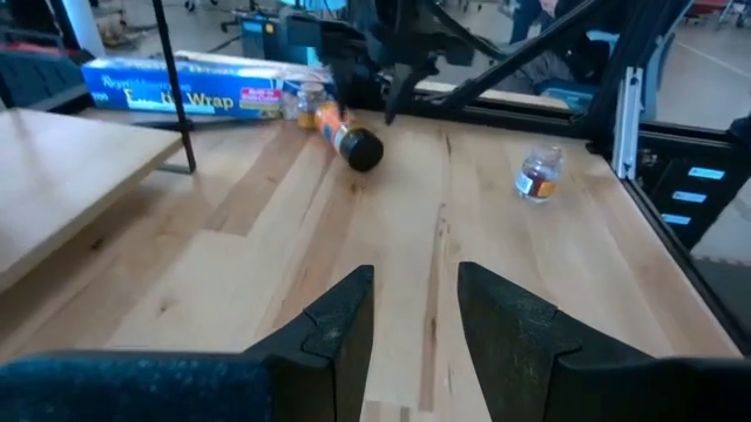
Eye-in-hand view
1. Is the target, the jar at (535, 181), left or right of where the fingers are?
right
2. How far ahead of the fingertips is the wooden board at (74, 160), measured along the gripper's pointing direction? A rough figure will do.
about 24 centimetres
3. Depth estimate for the jar at (535, 181), please. A rough figure will do.
about 41 centimetres
4. Does aligning the hand with the wooden board at (74, 160) involve moving right? Return a boolean.
false
